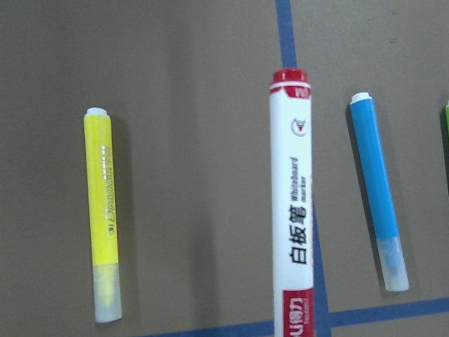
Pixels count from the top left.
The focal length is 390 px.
- To get the sky-blue marker near (376, 193) over to the red-capped whiteboard marker near (291, 243), would it have to move closer to the camera or farther from the camera?
- closer
- In terms of the image's left and right, which way does the yellow marker near (103, 209) go to reach the red-capped whiteboard marker near (291, 243)?
- right
- Direction check: does moving the yellow marker near (103, 209) to the sky-blue marker near (376, 193) mean going left or right in the image?
- right
- Is the sky-blue marker near (376, 193) too wide for a parallel gripper with a 3.6 cm stroke? Answer yes or no.
- no
- With the camera as the reference point, is the yellow marker near (103, 209) closer or farther than the red-capped whiteboard marker near (291, 243)?
- farther
